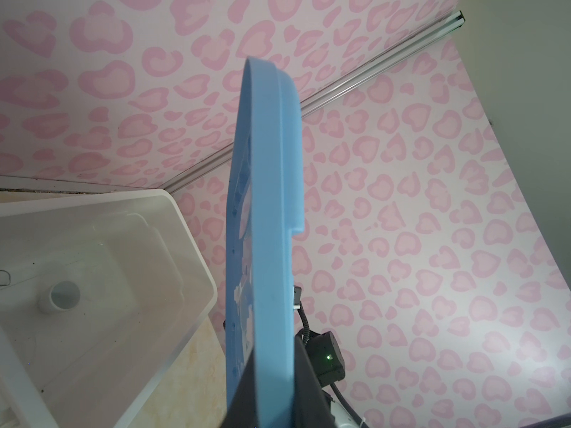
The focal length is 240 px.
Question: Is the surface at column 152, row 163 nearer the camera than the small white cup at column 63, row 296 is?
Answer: No.

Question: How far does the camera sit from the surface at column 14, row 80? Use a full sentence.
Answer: The distance from the camera to the surface at column 14, row 80 is 26 cm.

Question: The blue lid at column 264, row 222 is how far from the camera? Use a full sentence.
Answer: The blue lid at column 264, row 222 appears at a camera distance of 7 cm.

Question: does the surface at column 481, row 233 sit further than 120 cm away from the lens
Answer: No.

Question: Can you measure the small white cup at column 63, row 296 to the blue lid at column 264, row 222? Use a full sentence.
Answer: The small white cup at column 63, row 296 and the blue lid at column 264, row 222 are 45 cm apart.

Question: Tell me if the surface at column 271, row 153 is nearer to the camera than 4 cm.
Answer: No.

